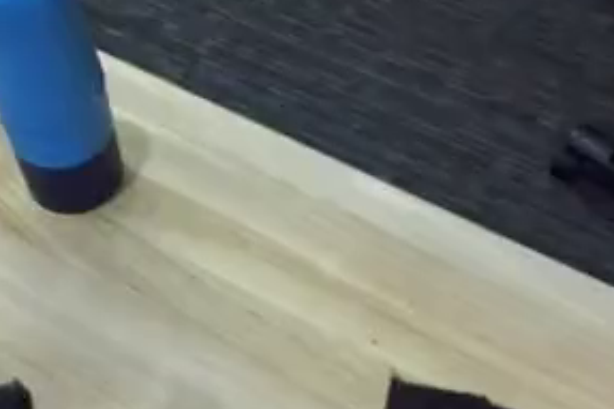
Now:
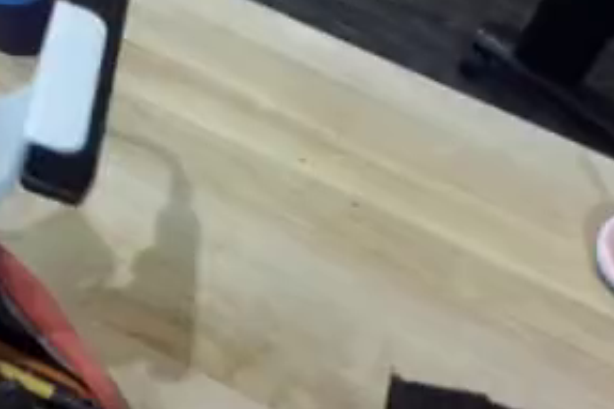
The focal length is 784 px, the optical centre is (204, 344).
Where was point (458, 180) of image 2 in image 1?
[558, 370]
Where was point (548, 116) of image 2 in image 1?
out of view
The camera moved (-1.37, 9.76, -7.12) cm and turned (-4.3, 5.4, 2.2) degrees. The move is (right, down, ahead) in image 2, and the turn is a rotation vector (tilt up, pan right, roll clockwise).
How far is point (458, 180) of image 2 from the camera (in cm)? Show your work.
Same point in image 1: (558, 370)
Lens distortion: small
With the camera's turn undone = (558, 370) rotated by (4.3, -5.4, -2.2) degrees = (472, 299)
Parallax in y = 299 − 180 = 119 px
Pixels from centre = 299 − 344 = -45 px
Depth = (focal length × move down − pixels from centre × move ahead) / parallax = (784 × 9.76 − (-45) × (-7.12)) / 119 = (7651.84 − 320.4) / 119 = 7331.44 / 119 = 61.6 cm
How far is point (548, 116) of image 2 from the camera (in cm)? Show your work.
Same point in image 1: out of view, so can't triangulate
Depth ≈ 166.8 cm
